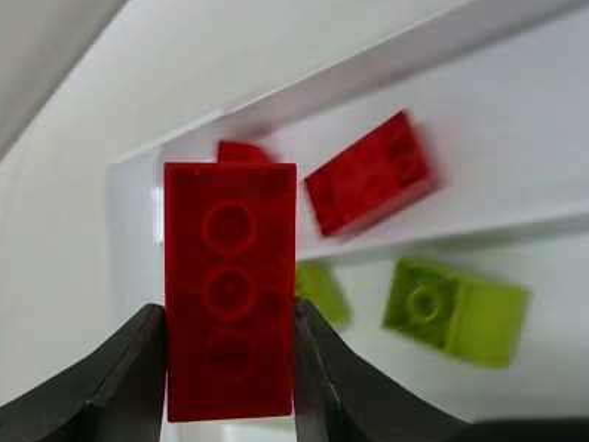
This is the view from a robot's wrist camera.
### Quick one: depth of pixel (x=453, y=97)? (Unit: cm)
25.0

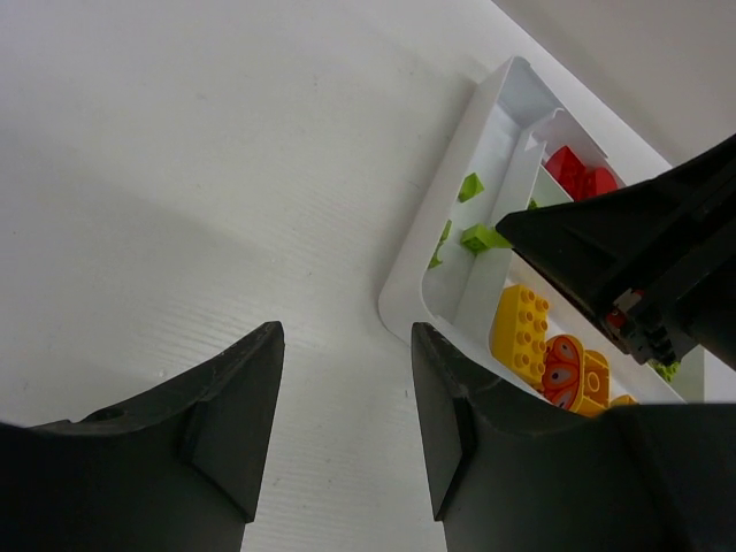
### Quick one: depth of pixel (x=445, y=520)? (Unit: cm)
9.5

